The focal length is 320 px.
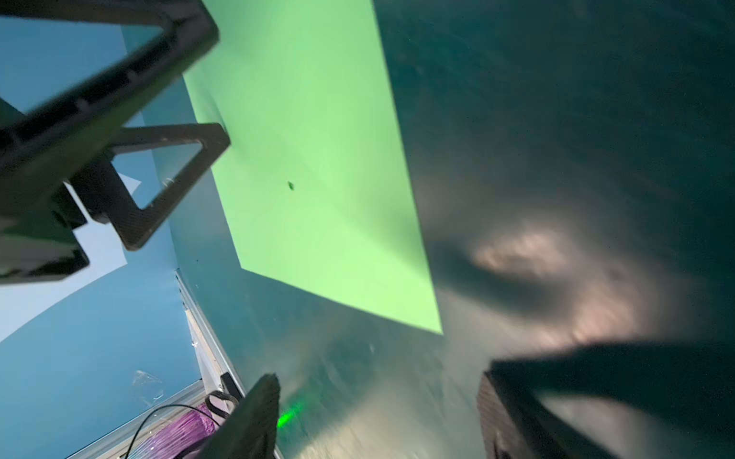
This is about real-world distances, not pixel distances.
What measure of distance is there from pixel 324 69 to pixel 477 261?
7.9 cm

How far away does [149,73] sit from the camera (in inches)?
3.60

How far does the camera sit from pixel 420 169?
93 mm

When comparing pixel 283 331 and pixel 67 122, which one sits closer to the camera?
pixel 67 122

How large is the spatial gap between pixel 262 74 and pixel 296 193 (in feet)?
0.174

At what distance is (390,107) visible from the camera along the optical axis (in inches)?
3.70

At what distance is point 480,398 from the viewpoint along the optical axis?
0.330 ft

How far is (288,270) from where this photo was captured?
7.47 inches

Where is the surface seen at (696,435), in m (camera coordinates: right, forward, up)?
(0.063, 0.062, -0.037)

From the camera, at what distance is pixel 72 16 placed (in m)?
0.091

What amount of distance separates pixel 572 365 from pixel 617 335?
0.014 metres

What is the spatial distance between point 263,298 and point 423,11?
214 millimetres

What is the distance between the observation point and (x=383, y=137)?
10.0cm

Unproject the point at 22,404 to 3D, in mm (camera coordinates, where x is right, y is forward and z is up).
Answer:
(-528, 522, -249)

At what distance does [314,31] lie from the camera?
4.30 inches

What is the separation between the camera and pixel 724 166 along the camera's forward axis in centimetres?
4.7

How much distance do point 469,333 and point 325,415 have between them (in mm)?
156

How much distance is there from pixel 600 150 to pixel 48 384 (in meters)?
0.756

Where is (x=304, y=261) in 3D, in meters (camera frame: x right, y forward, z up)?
(-0.033, 0.171, -0.015)

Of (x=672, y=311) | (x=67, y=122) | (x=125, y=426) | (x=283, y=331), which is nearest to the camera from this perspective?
(x=672, y=311)

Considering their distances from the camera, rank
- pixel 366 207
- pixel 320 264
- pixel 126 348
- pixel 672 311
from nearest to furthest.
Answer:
pixel 672 311 < pixel 366 207 < pixel 320 264 < pixel 126 348

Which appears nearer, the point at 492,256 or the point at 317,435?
the point at 492,256

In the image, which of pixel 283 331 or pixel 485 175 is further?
pixel 283 331
